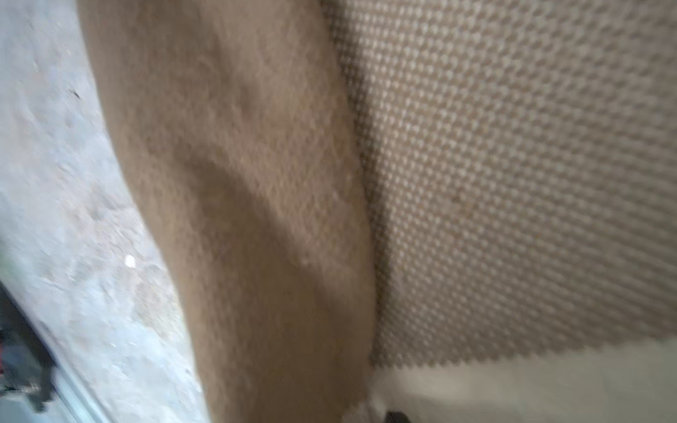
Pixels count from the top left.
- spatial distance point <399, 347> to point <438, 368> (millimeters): 12
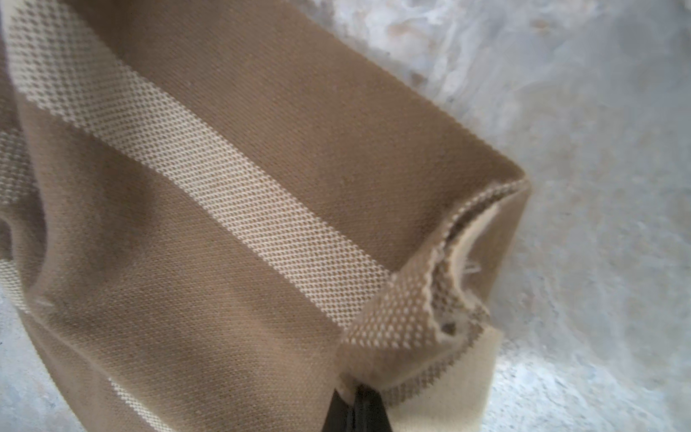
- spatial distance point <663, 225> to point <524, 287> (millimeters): 46
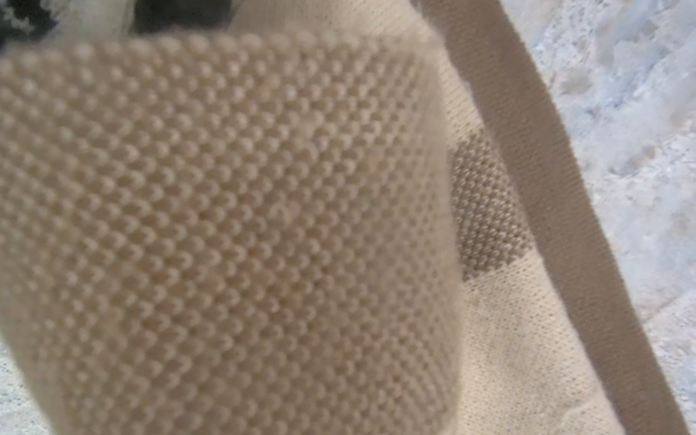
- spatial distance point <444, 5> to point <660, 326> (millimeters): 115
